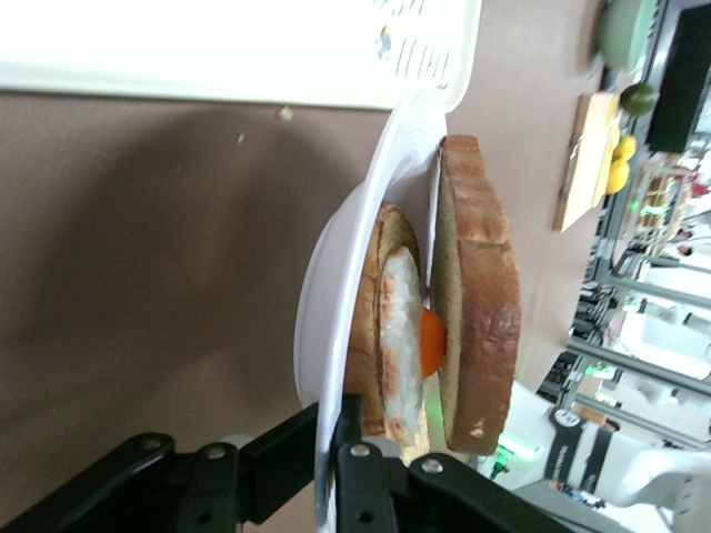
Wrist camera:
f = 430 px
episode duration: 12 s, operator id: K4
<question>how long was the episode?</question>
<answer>The episode lasted 12 s.</answer>
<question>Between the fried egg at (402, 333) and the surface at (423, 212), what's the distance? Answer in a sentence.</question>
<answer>The 3D distance between the fried egg at (402, 333) and the surface at (423, 212) comes to 0.083 m.</answer>
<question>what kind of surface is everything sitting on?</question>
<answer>A plain brownish tabletop.</answer>
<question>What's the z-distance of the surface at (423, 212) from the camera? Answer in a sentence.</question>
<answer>The surface at (423, 212) is at a depth of 0.232 m.</answer>
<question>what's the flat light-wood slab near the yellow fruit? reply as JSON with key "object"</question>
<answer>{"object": "cutting board"}</answer>
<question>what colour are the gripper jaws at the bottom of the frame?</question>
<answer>black</answer>
